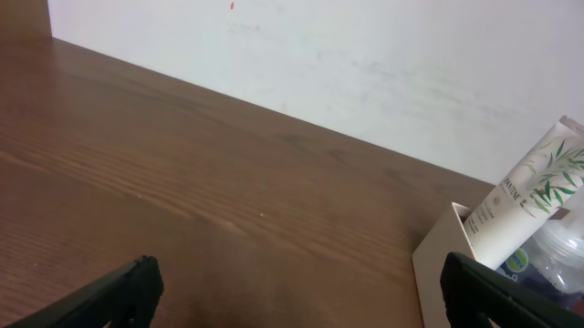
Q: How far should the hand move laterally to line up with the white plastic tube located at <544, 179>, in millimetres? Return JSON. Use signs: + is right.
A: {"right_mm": 204}
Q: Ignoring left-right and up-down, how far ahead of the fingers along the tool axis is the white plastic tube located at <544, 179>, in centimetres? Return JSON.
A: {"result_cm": 14.0}
